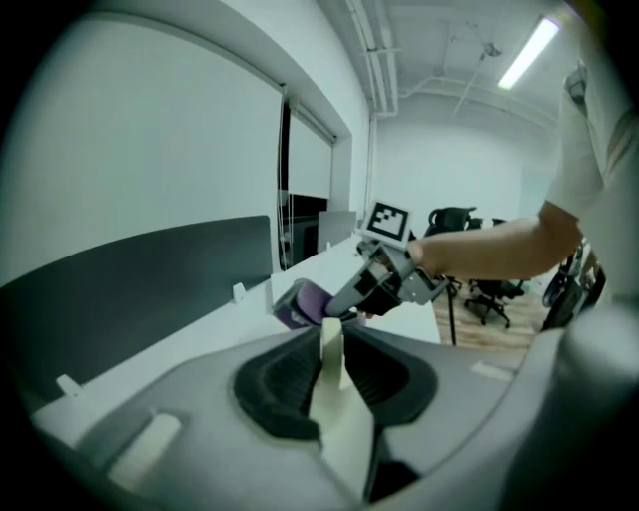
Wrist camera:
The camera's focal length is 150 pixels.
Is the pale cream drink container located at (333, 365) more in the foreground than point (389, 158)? yes
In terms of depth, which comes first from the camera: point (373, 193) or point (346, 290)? point (346, 290)
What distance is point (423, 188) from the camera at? 2.25 m
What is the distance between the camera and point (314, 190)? 1.24 m
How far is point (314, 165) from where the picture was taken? 1.16 m
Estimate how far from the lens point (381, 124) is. 2.18 m
